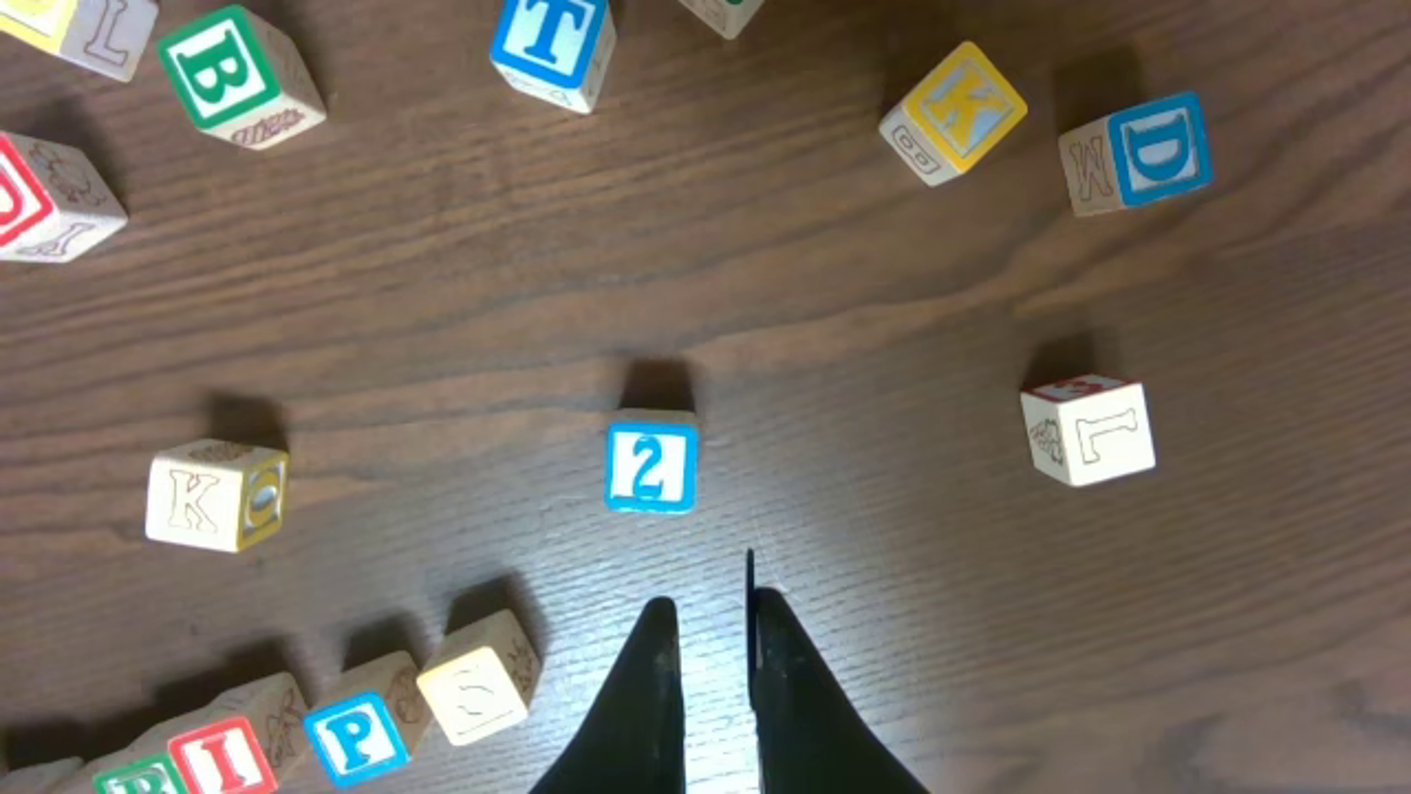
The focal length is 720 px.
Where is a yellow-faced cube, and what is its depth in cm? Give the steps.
Position in the image: (217, 481)
Edge pixels: (209, 547), (224, 442)
Size in pixels = √((224 − 209)² + (547 − 442)²) = 106 px
Real size ≈ 3.7 cm
Depth = focal length × real size / size in pixels = 720 × 3.7 / 106 = 25.1 cm
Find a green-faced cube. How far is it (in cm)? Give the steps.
Position in the image: (232, 62)
Edge pixels: (186, 108), (296, 53)
Size in pixels = √((296 − 186)² + (108 − 53)²) = 123 px
Real size ≈ 3.9 cm
Depth = focal length × real size / size in pixels = 720 × 3.9 / 123 = 22.8 cm
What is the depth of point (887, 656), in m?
0.281
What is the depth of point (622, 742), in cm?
6.0
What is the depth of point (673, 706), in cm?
7.5
